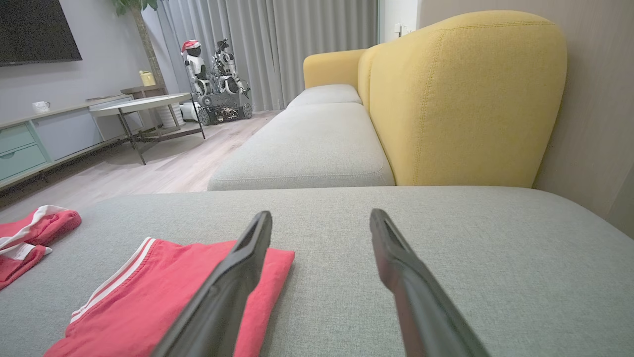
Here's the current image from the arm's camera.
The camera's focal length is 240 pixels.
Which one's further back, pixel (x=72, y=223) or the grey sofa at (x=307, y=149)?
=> The farther one is the grey sofa at (x=307, y=149).
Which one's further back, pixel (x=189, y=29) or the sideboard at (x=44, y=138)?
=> The farther one is pixel (x=189, y=29).
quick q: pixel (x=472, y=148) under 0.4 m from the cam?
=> No
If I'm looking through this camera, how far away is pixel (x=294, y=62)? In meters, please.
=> It's 3.482 m away.
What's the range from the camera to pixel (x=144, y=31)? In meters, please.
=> Depth: 2.873 m.
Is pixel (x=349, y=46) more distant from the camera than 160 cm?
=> Yes
